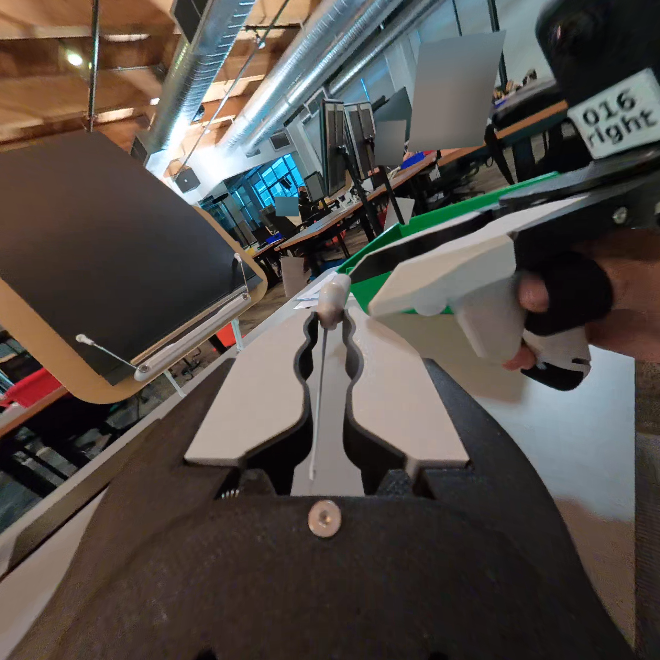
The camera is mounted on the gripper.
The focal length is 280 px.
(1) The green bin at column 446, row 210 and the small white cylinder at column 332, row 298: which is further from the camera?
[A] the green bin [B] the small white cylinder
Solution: A
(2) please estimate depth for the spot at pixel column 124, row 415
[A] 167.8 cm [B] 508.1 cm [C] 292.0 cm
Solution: C
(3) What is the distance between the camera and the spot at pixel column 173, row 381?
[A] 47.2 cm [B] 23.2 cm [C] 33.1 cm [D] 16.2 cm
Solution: A
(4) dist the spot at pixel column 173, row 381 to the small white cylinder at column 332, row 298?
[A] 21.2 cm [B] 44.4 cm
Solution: B
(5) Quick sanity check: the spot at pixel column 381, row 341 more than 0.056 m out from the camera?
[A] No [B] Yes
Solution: B
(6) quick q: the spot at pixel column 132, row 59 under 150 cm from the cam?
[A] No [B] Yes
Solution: A
